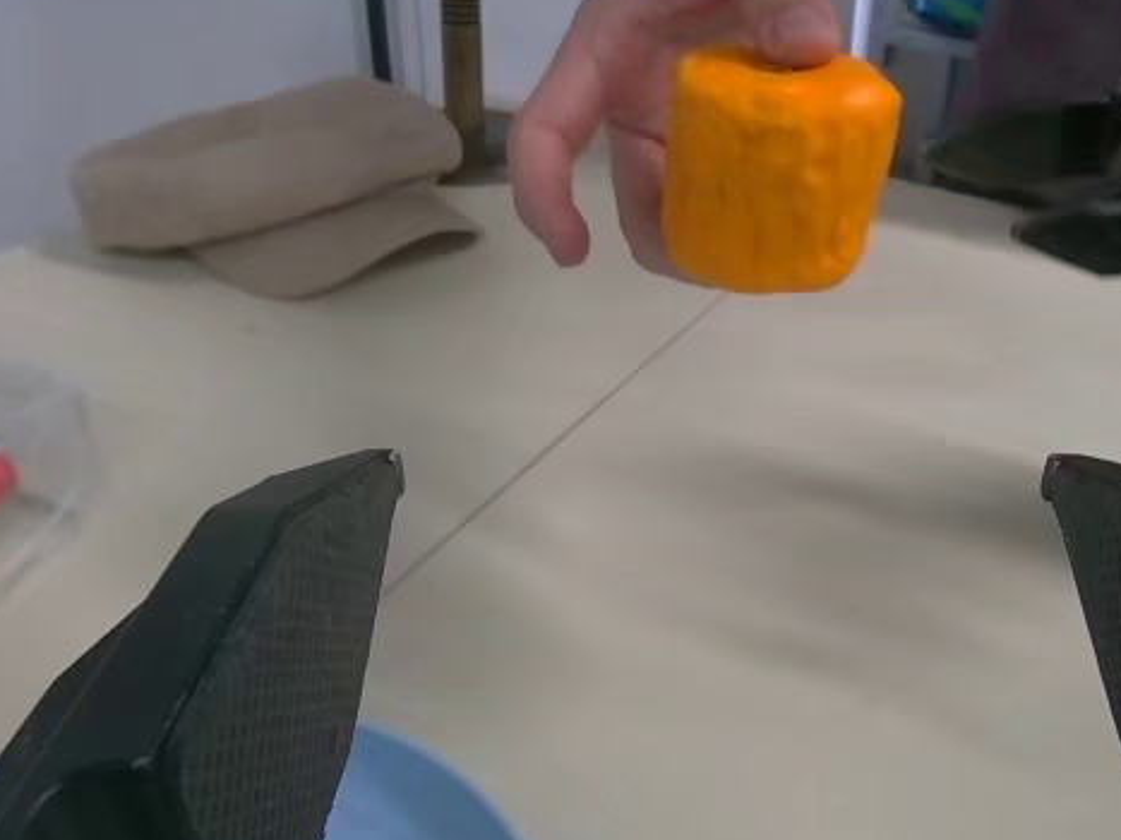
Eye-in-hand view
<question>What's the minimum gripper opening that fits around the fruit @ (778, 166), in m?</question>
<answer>roughly 0.053 meters</answer>
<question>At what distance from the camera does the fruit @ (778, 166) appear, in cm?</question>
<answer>roughly 22.2 centimeters</answer>
